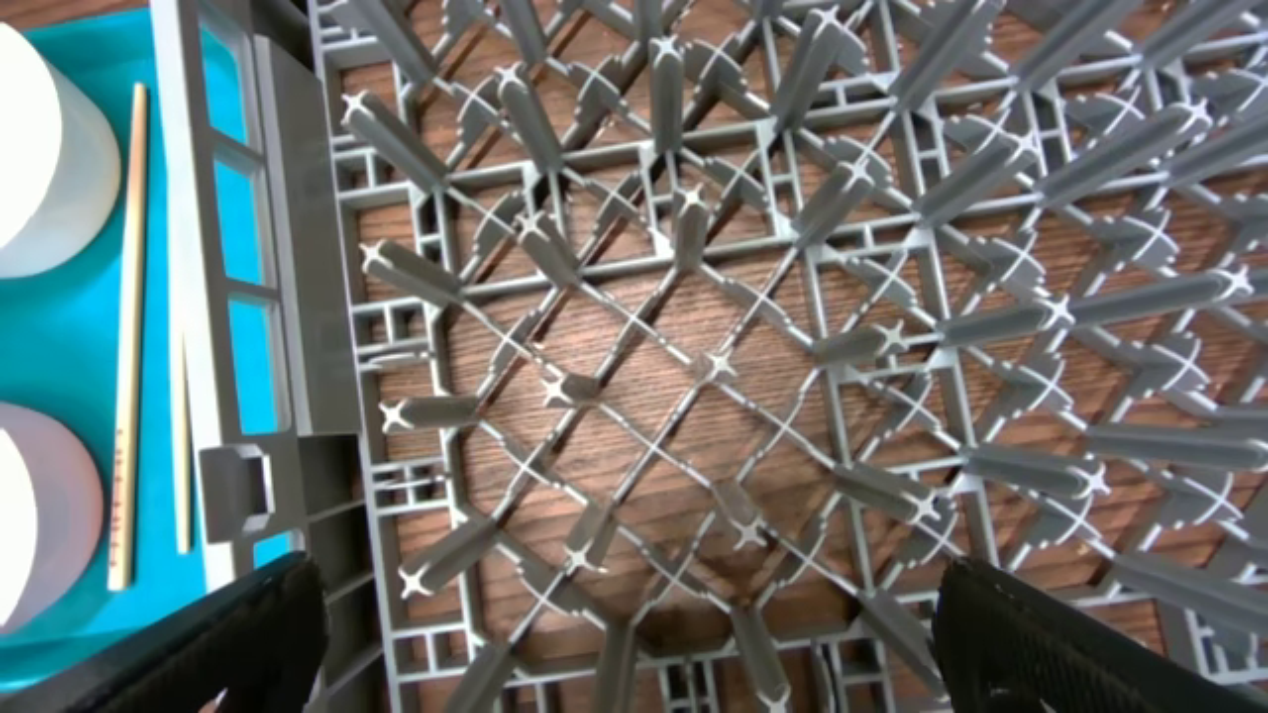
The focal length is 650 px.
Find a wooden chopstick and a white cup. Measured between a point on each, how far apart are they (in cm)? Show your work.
Wooden chopstick: pixel (133, 210), depth ≈ 30.5 cm
White cup: pixel (60, 149), depth ≈ 26.7 cm
Gap in the image plane ≈ 1.7 cm
Depth gap = 30.5 - 26.7 = 3.8 cm
Distance = sqrt(gap in the image plane^2 + depth gap^2) = sqrt(1.7^2 + 3.8^2) = 4.2 cm
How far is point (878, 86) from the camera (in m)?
0.281
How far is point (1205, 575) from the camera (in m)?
0.226
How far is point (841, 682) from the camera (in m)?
0.262
